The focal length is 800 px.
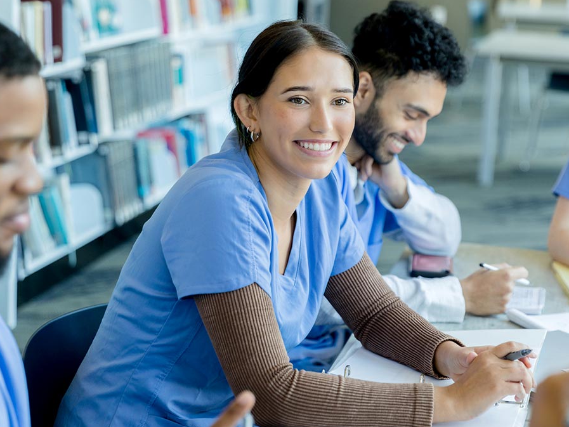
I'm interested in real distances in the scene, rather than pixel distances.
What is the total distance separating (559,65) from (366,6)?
13.3 feet

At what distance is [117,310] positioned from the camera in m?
1.33

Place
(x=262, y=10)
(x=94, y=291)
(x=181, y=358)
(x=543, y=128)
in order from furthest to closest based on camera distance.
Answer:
(x=543, y=128), (x=262, y=10), (x=94, y=291), (x=181, y=358)

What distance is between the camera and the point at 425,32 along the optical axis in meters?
1.86

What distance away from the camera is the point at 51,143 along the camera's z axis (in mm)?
3274

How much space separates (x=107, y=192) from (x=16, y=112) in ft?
9.79

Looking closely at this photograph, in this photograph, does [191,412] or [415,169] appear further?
[415,169]

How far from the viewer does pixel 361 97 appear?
1.90 metres

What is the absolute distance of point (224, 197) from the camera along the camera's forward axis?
1.23 m

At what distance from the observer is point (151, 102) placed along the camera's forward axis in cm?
400

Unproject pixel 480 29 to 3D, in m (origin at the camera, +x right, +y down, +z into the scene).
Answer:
(1.79, -1.68, 7.26)

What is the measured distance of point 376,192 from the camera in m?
2.01

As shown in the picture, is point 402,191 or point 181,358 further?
point 402,191

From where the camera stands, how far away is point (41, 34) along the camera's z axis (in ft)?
10.1

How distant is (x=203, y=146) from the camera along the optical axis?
4.57 m

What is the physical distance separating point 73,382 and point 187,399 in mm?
203

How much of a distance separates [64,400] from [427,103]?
1061mm

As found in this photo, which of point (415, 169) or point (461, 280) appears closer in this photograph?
point (461, 280)

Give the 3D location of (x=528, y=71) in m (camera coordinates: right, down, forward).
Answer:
(2.45, -1.43, 8.04)

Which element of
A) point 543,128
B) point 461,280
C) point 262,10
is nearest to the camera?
point 461,280

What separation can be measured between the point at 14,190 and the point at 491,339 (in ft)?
3.12

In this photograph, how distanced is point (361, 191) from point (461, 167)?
152 inches

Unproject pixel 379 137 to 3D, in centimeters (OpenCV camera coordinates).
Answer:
(23, -18, 190)
